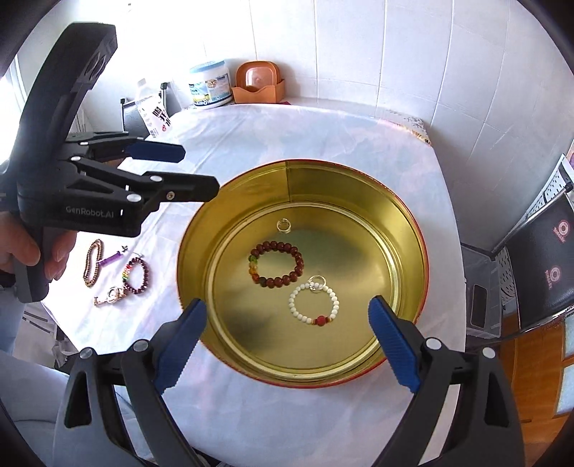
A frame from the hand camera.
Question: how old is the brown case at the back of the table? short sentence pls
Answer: I can't tell its age from a photo.

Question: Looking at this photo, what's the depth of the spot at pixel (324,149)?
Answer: 43.2 cm

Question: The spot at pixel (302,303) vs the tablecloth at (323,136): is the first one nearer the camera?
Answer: yes

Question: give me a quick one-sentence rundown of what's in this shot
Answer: A black gripper's jaws are over a pale table holding a wide gold round container with beaded jewellery in it, with more beaded pieces on the left and a tub and brown case at the back.

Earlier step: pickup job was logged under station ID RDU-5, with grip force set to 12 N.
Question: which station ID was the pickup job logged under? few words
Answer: Station ID RDU-5

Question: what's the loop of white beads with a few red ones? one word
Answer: Bracelet

